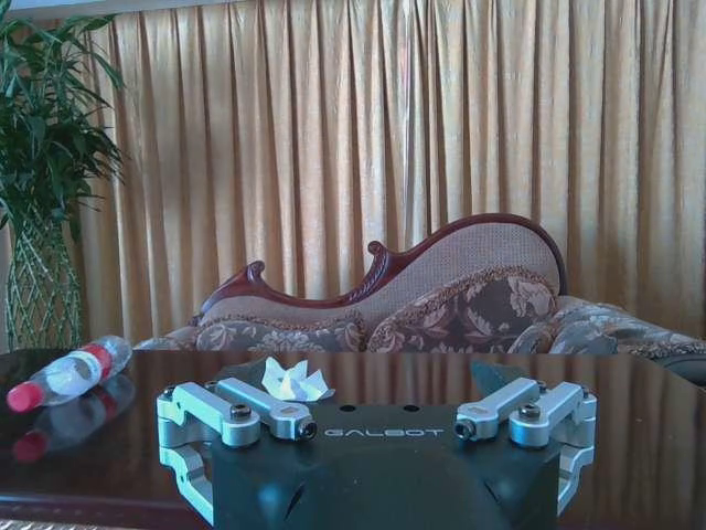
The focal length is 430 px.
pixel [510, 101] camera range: 2354 mm
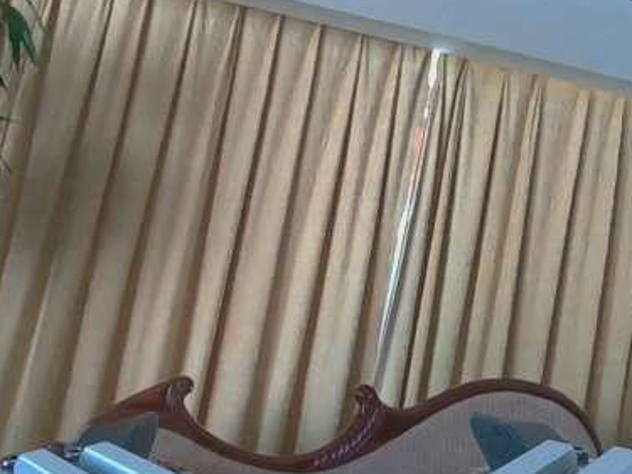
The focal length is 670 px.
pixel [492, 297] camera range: 2742 mm
